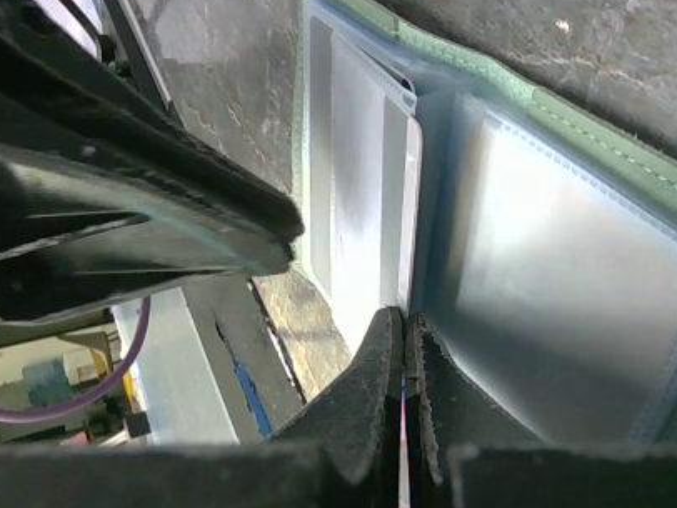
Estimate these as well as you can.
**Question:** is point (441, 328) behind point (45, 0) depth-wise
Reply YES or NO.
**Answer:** NO

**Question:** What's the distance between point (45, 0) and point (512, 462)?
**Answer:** 72.6 centimeters

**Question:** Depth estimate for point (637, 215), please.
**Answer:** 9.7 centimeters

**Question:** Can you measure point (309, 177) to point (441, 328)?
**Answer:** 7.3 centimeters

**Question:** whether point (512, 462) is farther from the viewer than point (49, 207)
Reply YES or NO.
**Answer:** NO

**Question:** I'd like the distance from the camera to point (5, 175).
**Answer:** 16.7 centimeters

